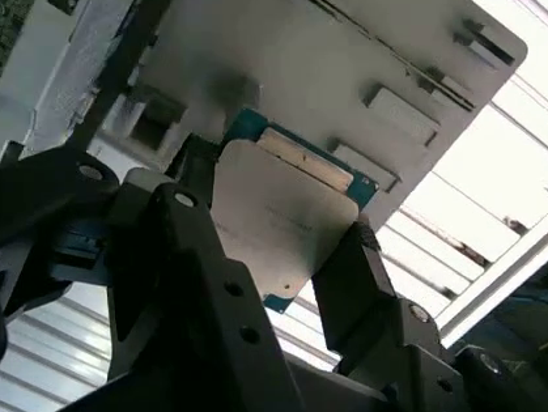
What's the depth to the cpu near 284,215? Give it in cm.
14.8 cm.
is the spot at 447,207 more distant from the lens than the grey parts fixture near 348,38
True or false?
True.
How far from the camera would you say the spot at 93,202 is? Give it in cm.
9.9 cm.
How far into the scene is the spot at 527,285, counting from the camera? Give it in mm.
1352 mm.
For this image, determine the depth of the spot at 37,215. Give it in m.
0.088 m.
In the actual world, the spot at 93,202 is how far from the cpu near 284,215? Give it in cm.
6.2 cm.
